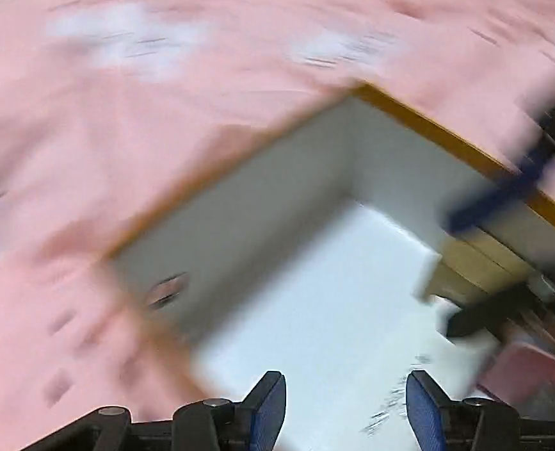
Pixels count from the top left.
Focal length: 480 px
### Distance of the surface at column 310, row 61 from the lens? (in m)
0.493 meters.

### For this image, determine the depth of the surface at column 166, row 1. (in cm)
59.1 centimeters.

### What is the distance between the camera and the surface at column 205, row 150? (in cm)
37.2 centimeters.

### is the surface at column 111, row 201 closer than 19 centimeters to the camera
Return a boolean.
False

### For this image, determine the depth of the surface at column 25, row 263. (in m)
0.347 meters.

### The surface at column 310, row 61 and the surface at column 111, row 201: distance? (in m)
0.263 meters.

